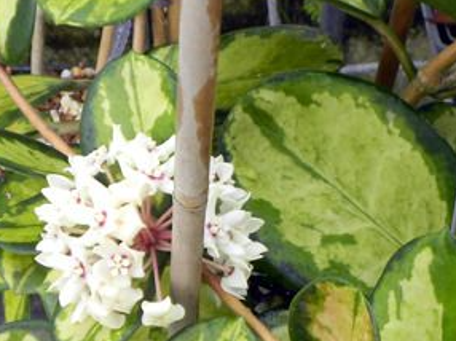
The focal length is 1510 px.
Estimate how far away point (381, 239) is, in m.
0.644
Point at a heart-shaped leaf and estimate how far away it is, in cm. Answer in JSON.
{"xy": [338, 176], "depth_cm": 63.8}
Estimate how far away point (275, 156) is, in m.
0.632
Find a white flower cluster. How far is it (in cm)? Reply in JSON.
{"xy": [134, 231], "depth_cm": 56.3}
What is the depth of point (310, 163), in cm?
63.7
